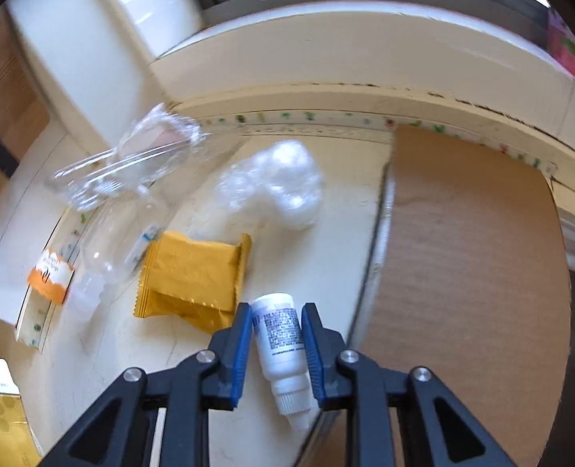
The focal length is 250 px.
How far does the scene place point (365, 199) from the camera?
166 mm

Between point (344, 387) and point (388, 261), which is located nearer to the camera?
point (344, 387)

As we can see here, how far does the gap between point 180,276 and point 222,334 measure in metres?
0.07

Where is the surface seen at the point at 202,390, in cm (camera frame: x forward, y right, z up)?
(6.1, -2.6, -4.9)

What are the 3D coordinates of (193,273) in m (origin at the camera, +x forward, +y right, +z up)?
(0.144, -0.059, -0.025)

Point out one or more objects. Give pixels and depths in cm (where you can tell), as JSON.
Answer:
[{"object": "clear plastic bottle", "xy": [115, 226]}, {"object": "brown cardboard sheet", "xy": [467, 251], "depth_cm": 11.9}, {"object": "small white dropper bottle", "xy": [280, 343], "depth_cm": 10.4}, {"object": "yellow snack wrapper", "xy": [195, 275], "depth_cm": 14.3}, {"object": "crumpled white plastic wad", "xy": [282, 183], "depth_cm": 13.4}]

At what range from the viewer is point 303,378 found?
0.325ft

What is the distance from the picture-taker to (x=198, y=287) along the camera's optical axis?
140 millimetres

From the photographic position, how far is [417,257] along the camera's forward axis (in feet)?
0.41

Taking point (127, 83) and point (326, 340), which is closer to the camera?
point (326, 340)

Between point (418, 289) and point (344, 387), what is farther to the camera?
point (418, 289)

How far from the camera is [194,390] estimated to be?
58 millimetres

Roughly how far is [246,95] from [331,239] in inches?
6.76

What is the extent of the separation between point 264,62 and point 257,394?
0.26 meters

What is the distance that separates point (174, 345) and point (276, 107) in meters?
0.23

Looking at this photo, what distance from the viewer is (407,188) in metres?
0.15

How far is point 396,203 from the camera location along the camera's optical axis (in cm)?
14.7

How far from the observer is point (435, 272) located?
0.12 metres
